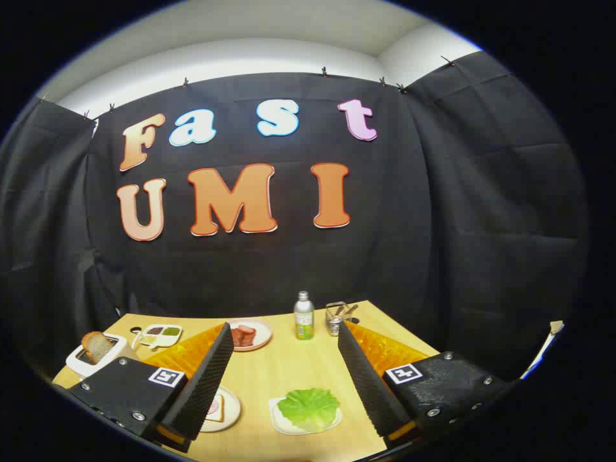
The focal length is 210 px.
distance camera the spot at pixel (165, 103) 27.4 in
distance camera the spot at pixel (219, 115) 29.6 in
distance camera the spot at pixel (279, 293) 33.7 in
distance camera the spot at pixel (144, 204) 28.8 in
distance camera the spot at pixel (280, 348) 21.5 in
